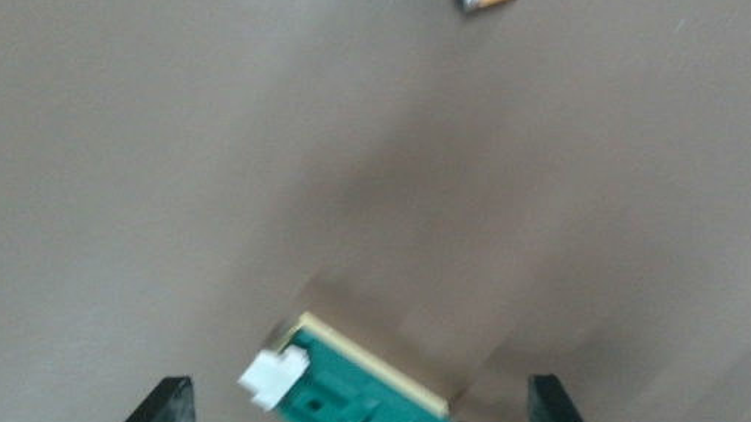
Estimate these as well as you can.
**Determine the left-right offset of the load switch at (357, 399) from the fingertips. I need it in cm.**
left by 1.3

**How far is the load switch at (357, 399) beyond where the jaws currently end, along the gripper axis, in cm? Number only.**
17.7

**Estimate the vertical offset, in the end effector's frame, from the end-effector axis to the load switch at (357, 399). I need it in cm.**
down by 9.2

